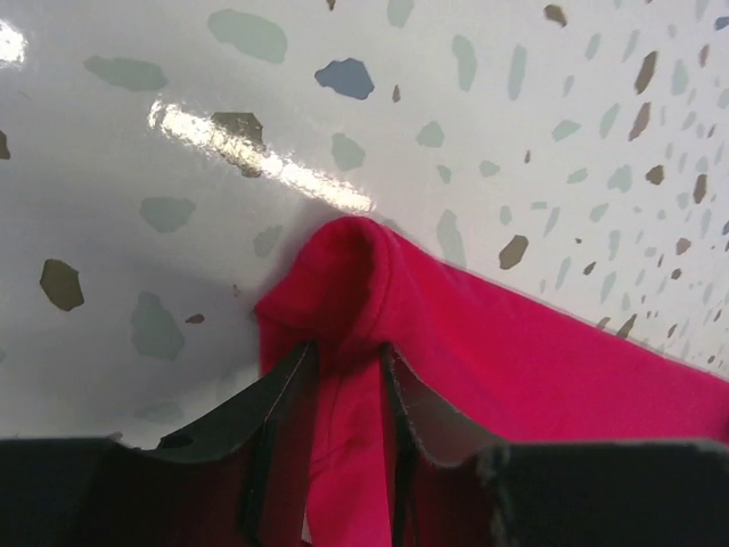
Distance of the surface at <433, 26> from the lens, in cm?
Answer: 14.4 centimeters.
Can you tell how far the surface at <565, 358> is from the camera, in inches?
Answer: 9.8 inches.
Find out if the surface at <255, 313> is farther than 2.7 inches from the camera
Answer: Yes.
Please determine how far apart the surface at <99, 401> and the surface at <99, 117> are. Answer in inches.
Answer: 3.0 inches.
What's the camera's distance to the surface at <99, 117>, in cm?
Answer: 10.4 centimeters.
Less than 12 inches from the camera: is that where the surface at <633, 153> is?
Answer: Yes.
